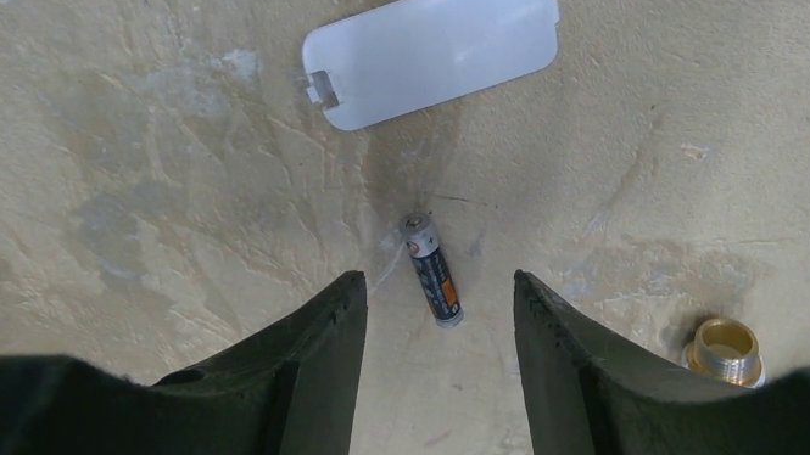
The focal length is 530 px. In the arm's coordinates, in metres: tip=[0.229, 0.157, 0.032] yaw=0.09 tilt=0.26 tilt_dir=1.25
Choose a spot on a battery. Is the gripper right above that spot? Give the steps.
Battery: pixel (433, 286)
Going straight down, the gripper lands at: (436, 253)
Error right in the image ≈ -0.001 m
Error up in the image ≈ -0.013 m
Image right, in the arm's axes = (cos(yaw), sin(yaw)) = (cos(0.09), sin(0.09)) = (0.996, 0.090)
Image up, in the arm's axes = (-sin(yaw), cos(yaw)) = (-0.090, 0.996)
Move = error right × image right + error up × image up = -0.001 × (0.996, 0.090) + (-0.013) × (-0.090, 0.996) = (0.000, -0.013) m
Target = tip + move = (0.229, 0.157) + (0.000, -0.013) = (0.229, 0.144) m
Distance to move = √(0.000² + (-0.013)²) = 0.013 m
Lined up (within 0.02 m)? 0.013 < 0.02, so yes
